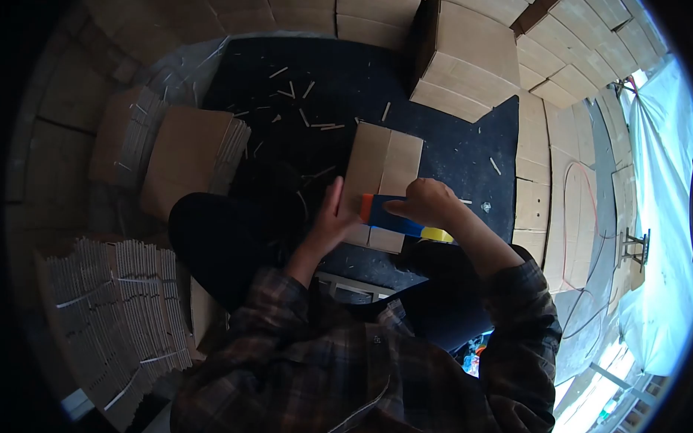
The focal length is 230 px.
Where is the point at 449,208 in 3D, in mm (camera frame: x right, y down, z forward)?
(132, -9, 276)

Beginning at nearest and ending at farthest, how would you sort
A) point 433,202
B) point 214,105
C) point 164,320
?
point 433,202, point 164,320, point 214,105

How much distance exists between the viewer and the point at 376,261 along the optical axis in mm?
709

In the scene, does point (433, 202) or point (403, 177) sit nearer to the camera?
point (433, 202)

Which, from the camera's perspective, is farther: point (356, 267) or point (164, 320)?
point (356, 267)

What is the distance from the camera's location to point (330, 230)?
0.396 m

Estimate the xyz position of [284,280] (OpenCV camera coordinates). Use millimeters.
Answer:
(-98, 101, 346)

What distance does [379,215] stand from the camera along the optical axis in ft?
1.285

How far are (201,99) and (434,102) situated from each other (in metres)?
0.855

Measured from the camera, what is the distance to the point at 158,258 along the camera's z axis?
444 mm

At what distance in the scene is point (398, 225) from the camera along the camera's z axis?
14.25 inches

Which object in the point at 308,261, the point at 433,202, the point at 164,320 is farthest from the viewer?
the point at 164,320

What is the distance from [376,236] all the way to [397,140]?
203mm

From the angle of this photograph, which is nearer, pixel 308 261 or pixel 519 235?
pixel 308 261

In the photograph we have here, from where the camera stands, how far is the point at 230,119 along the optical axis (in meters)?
0.575

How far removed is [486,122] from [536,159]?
0.292 metres

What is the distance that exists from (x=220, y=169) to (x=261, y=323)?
1.613 feet

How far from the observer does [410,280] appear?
712 mm

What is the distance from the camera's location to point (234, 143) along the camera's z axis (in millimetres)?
618

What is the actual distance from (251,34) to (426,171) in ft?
3.004

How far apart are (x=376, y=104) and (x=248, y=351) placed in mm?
739

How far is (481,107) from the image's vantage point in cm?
55.5

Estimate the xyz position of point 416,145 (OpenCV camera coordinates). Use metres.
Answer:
(0.146, -0.149, 0.450)
